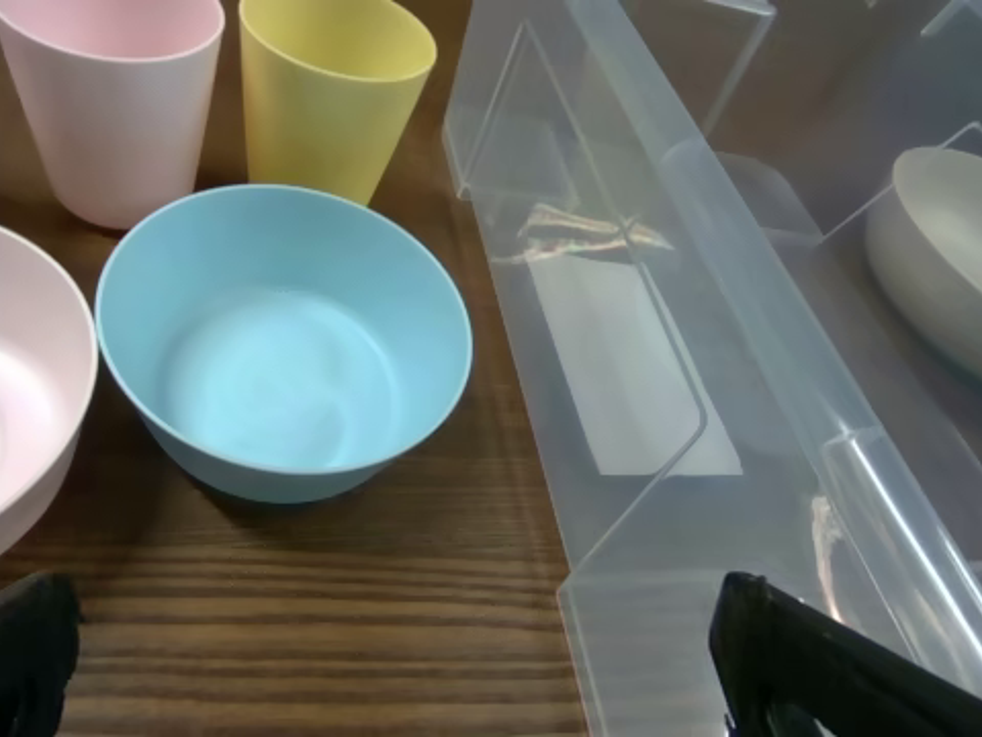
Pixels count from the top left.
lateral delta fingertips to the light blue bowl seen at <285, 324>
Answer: Left 4.5 centimetres.
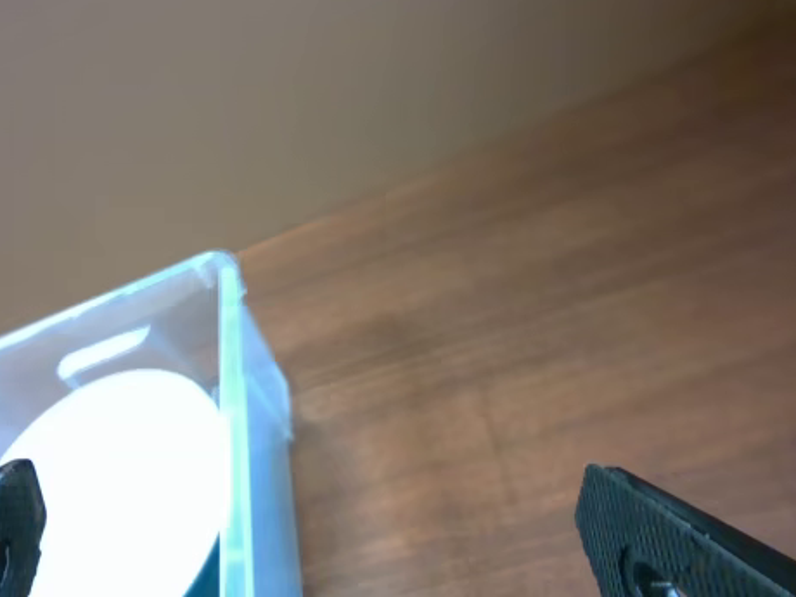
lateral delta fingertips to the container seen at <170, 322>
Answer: Left 12.8 centimetres.
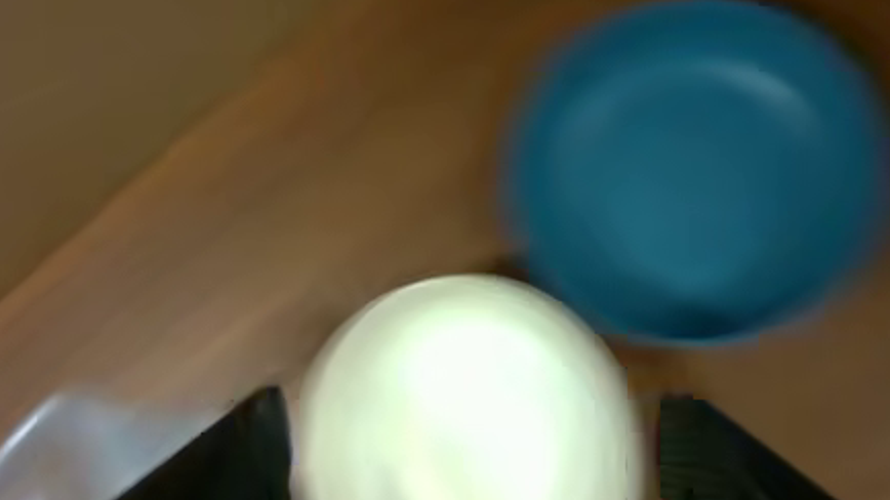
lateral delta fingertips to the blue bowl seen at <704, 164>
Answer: Right 13.0 centimetres.
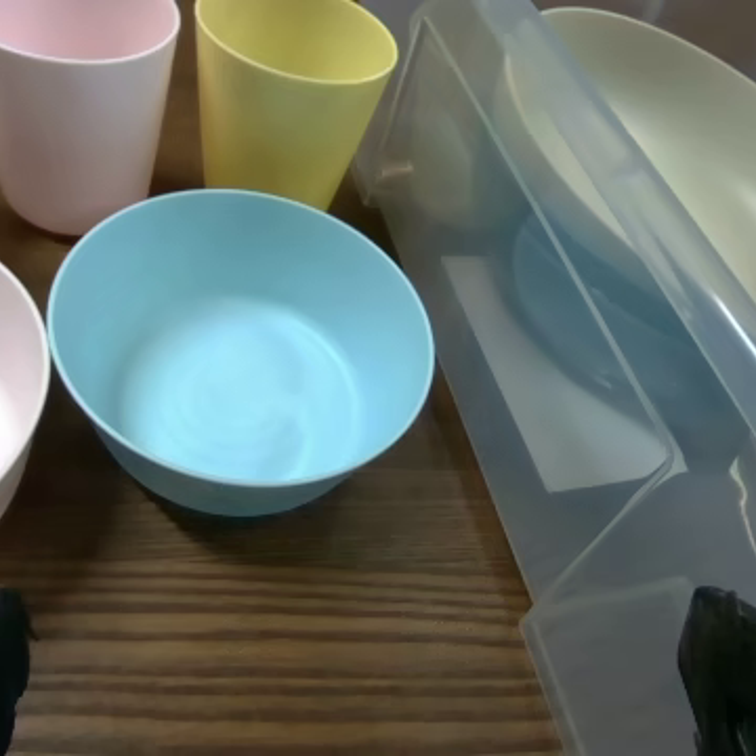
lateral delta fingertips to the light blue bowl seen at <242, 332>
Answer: Left 4.5 centimetres.
